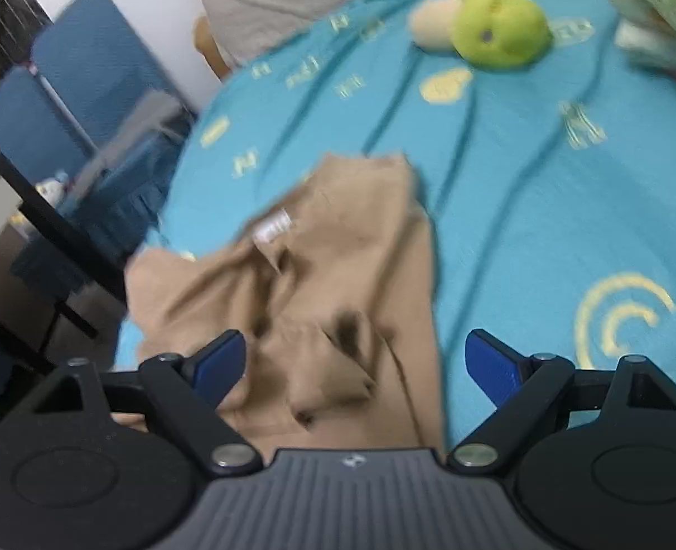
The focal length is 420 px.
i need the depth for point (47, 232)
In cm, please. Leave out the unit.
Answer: 77
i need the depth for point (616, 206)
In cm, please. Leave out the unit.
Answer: 25
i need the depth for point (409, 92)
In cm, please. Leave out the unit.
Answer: 47
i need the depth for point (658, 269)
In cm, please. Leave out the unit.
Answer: 20
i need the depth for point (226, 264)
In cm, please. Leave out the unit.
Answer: 32
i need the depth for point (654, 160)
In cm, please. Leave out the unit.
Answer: 25
